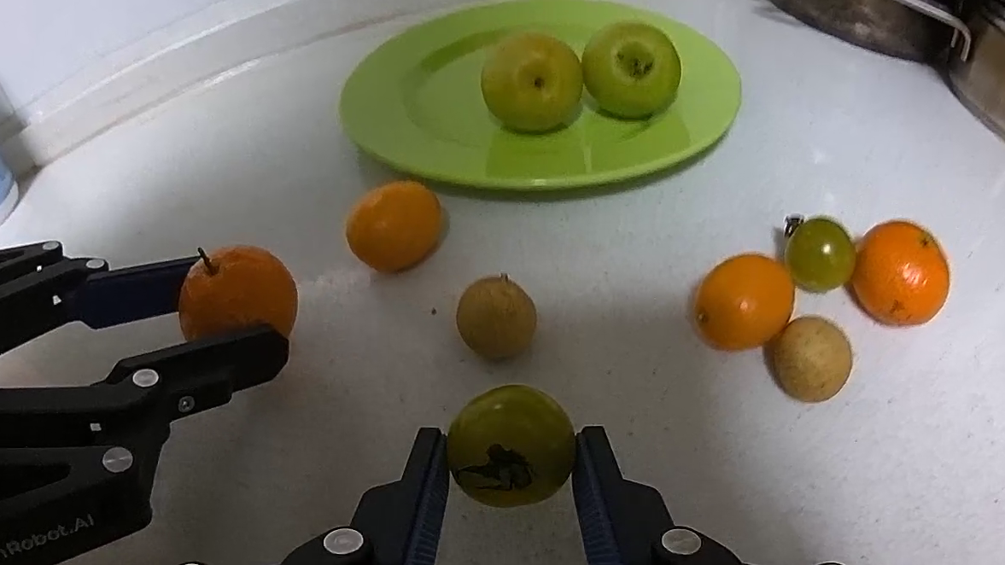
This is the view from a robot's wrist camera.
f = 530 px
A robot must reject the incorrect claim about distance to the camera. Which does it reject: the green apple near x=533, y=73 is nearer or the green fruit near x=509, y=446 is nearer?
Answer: the green apple is nearer
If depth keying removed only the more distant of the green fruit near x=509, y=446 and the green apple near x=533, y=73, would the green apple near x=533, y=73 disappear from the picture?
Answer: yes
